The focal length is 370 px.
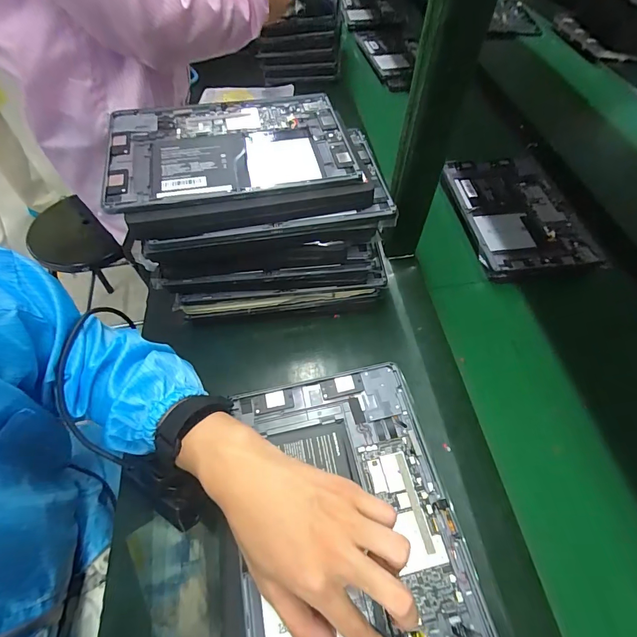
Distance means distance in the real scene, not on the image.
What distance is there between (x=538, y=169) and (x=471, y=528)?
0.611m

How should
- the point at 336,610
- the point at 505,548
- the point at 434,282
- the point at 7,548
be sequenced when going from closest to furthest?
1. the point at 336,610
2. the point at 7,548
3. the point at 505,548
4. the point at 434,282

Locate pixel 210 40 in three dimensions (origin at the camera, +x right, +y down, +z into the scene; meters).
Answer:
(-0.172, -0.442, 0.591)

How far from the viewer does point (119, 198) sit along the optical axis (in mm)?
364

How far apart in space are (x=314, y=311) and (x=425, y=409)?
184mm

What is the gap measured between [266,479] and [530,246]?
0.507m

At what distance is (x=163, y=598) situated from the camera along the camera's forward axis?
46.1 centimetres

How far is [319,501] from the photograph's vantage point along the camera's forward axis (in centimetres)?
25.0

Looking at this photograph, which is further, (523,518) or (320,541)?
(523,518)

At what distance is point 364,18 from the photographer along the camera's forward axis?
1176 mm

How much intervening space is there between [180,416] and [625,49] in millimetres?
1401

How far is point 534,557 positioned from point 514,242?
1.329 feet

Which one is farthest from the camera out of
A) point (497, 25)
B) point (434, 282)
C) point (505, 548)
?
point (497, 25)

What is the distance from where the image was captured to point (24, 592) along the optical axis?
27.0 cm

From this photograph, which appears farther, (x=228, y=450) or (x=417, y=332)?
(x=417, y=332)

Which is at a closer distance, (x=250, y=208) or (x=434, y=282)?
(x=250, y=208)

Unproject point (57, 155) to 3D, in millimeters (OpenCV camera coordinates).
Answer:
(-473, -295, 674)

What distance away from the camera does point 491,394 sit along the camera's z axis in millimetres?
446

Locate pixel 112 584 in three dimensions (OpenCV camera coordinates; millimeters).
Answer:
(-191, 248, 346)

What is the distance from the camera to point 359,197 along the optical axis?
0.387 metres

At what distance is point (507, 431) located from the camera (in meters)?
0.433

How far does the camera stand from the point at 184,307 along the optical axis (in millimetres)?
456

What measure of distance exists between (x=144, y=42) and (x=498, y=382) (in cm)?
66.2
